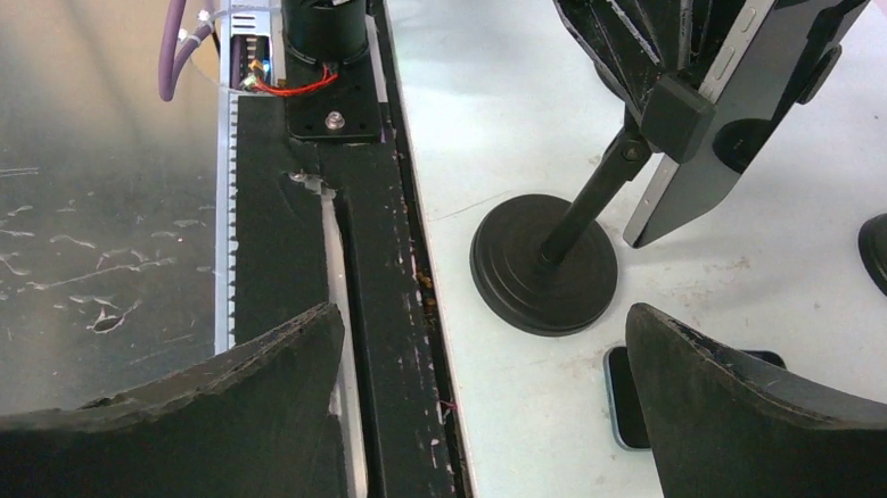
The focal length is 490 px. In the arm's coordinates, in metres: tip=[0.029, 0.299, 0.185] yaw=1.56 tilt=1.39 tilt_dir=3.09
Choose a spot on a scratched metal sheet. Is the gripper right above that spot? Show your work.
Scratched metal sheet: at (106, 151)
Going straight down, the gripper lands at: (429, 420)
Offset right in the picture ≈ -0.230 m
Offset up in the picture ≈ 0.167 m
Picture right, in the arm's axes = (cos(yaw), sin(yaw)) = (cos(1.56), sin(1.56)) = (0.011, 1.000)
Picture up, in the arm's axes = (-sin(yaw), cos(yaw)) = (-1.000, 0.011)
Move = offset right * picture right + offset up * picture up = -0.230 * (0.011, 1.000) + 0.167 * (-1.000, 0.011) = (-0.170, -0.228) m
Goal = tip + move = (0.029, 0.299) + (-0.170, -0.228) = (-0.141, 0.071) m
Length of the move = sqrt((-0.170)^2 + (-0.228)^2) = 0.284 m
Lined up (within 0.02 m)? 0.284 >= 0.02, so no
